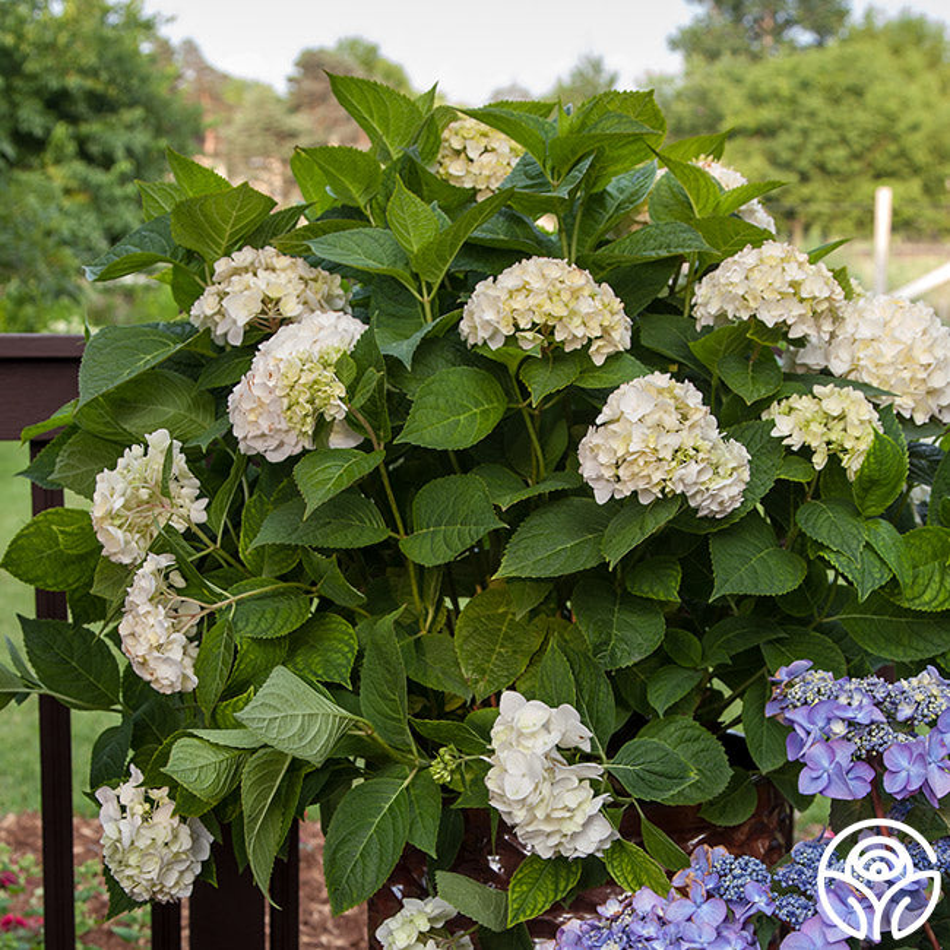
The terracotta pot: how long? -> about 0.43 m
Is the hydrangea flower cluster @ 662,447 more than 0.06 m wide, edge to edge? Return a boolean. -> true
